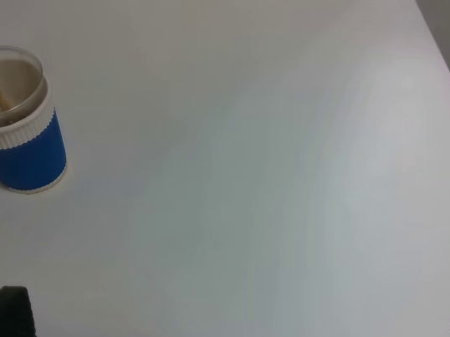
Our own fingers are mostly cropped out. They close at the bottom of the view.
> Is the blue cup @ (17, 150) positioned to the left or right of the gripper in this frame?
Looks like left.
> How far away along the pointing direction is the blue cup @ (17, 150) from the gripper fingertips? No need to be exact.
About 10 inches along the axis.
